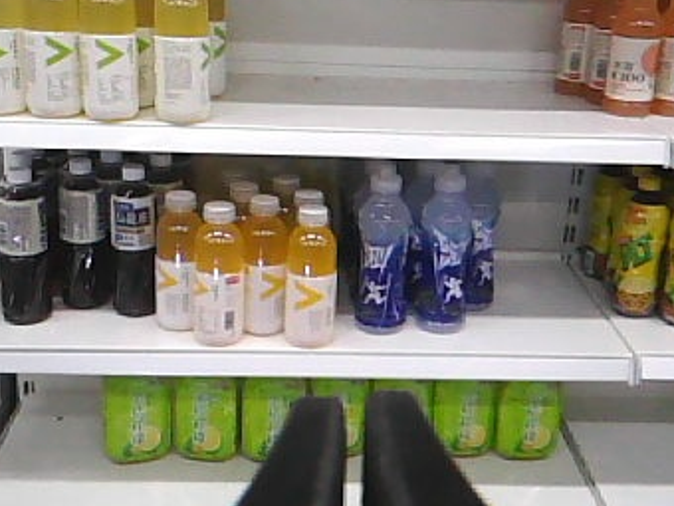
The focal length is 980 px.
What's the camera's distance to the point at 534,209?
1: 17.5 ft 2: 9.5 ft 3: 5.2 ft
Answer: 3: 5.2 ft
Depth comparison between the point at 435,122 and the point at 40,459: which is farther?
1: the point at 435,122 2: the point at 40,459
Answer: 2: the point at 40,459
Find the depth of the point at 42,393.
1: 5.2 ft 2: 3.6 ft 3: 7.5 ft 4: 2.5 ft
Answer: 1: 5.2 ft
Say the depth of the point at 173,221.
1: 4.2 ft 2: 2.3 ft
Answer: 1: 4.2 ft
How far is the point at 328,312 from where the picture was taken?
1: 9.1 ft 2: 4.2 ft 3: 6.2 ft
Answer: 2: 4.2 ft
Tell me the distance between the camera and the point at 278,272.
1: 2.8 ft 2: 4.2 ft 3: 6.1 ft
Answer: 2: 4.2 ft
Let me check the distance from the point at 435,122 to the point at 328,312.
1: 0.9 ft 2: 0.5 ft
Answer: 1: 0.9 ft
